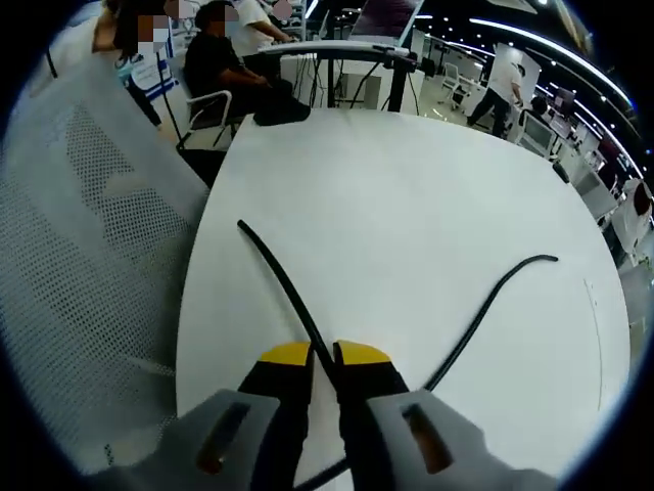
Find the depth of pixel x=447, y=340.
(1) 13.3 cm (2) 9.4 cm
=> 1
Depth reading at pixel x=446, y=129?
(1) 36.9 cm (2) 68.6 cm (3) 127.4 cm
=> 1
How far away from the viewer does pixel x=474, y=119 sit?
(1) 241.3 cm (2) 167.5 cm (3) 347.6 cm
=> 1
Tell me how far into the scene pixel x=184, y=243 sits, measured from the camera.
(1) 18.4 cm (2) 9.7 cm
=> 1
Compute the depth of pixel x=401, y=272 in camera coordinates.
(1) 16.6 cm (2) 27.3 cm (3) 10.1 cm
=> 1
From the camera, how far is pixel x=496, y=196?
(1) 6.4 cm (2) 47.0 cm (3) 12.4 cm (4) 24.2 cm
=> 4
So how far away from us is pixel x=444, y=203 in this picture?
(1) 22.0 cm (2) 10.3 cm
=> 1
